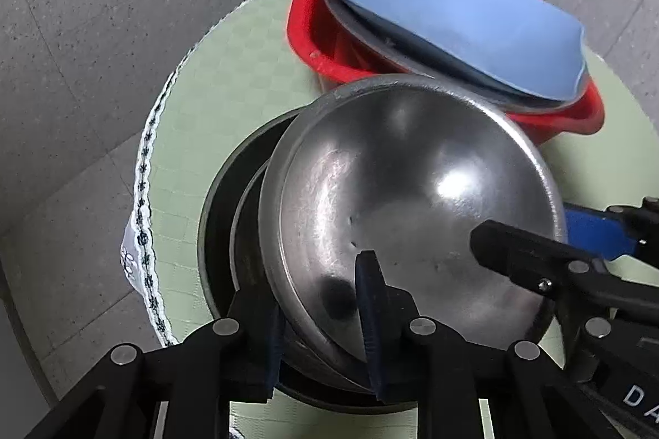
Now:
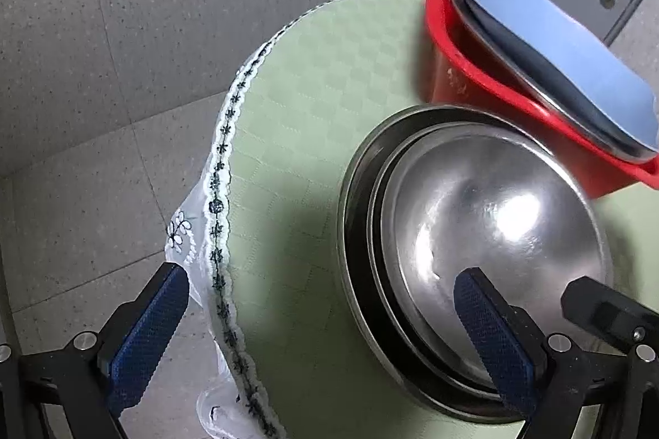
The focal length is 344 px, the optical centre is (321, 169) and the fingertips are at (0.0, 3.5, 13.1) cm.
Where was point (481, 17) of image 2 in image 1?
[345, 6]
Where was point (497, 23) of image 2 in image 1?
[361, 8]
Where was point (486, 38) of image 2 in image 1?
[353, 26]
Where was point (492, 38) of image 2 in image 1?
[359, 23]
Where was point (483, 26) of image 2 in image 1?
[351, 10]
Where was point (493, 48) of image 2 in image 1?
[360, 34]
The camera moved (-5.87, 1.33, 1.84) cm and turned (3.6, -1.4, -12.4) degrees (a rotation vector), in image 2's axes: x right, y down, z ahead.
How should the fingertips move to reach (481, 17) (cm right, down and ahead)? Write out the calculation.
Same point in image 1: (345, 6)
Lens distortion: too large to triangulate
Estimated depth ≈ 18.6 cm
Right of the camera ≈ 10.2 cm
Down from the camera ≈ -9.7 cm
From the fingertips = (right, down, depth) − fingertips = (10.2, -9.7, 18.6) − (0.0, 3.5, 13.1) = (10.2, -13.2, 5.5) cm
Between the fingers? no
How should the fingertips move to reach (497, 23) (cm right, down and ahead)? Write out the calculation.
Same point in image 1: (361, 8)
Lens distortion: too large to triangulate
Estimated depth ≈ 18.1 cm
Right of the camera ≈ 11.1 cm
Down from the camera ≈ -9.2 cm
From the fingertips = (right, down, depth) − fingertips = (11.1, -9.2, 18.1) − (0.0, 3.5, 13.1) = (11.1, -12.7, 5.0) cm
Between the fingers? no
